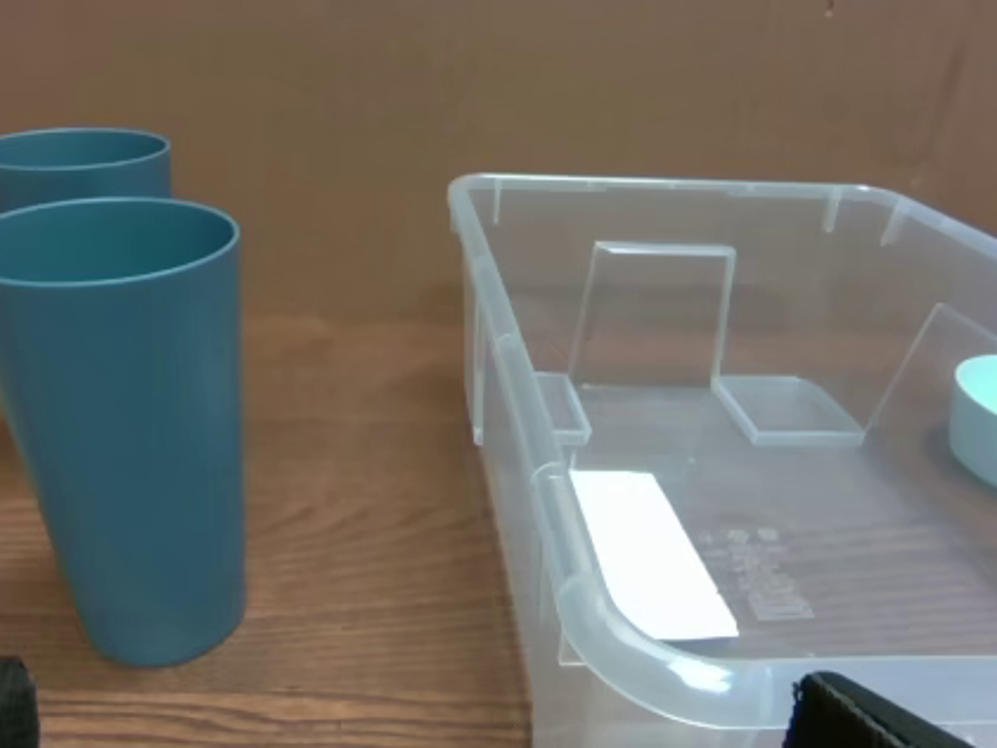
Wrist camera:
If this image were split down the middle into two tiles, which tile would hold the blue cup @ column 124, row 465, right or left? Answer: Left
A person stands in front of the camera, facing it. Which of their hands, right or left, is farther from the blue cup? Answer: Left
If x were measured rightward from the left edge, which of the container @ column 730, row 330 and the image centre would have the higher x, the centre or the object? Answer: The object
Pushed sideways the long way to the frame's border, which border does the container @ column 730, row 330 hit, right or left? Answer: Left
